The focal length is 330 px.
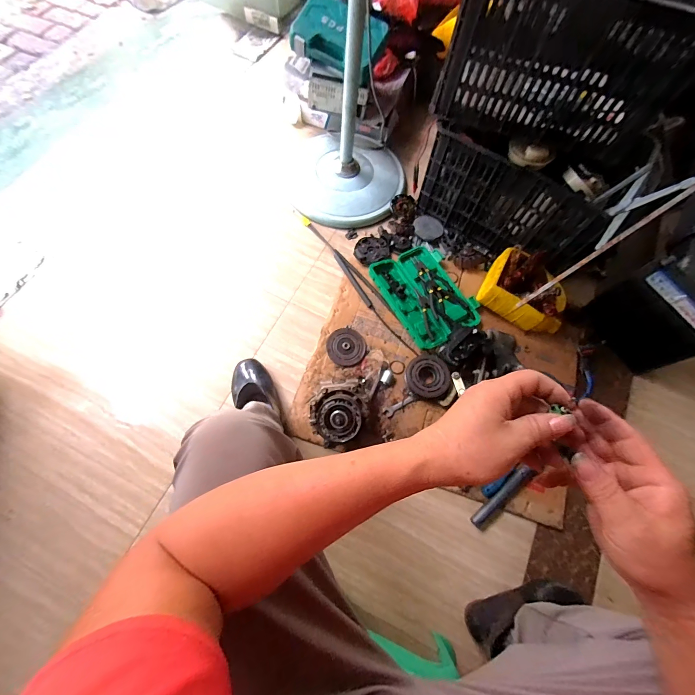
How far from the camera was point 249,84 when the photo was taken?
136.9cm

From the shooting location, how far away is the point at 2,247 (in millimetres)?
1025

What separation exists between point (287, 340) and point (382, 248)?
0.403 metres

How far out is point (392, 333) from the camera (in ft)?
3.030

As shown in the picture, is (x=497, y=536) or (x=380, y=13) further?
(x=380, y=13)

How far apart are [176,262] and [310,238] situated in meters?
0.445

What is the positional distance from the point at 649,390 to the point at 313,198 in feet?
3.808

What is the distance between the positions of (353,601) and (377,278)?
774 millimetres

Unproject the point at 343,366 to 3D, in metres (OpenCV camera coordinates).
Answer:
(-0.010, 0.051, 0.887)

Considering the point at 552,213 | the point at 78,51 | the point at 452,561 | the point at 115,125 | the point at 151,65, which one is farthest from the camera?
the point at 78,51

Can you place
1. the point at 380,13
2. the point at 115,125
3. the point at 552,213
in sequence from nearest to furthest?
the point at 552,213 → the point at 380,13 → the point at 115,125

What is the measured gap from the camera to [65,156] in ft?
3.886

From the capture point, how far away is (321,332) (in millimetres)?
916

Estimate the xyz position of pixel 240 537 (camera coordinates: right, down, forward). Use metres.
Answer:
(-0.079, 0.140, 0.245)

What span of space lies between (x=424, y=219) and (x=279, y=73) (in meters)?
0.935

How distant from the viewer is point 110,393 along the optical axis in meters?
0.871

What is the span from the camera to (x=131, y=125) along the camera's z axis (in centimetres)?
126.6

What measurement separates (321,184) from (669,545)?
1145 millimetres

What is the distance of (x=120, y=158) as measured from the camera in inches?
46.36

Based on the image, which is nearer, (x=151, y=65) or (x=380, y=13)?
(x=380, y=13)

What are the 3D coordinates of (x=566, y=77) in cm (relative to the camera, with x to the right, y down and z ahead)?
(46.7, -57.8, 70.7)

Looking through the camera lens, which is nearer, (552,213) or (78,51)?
(552,213)

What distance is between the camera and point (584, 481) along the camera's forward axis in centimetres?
26.1
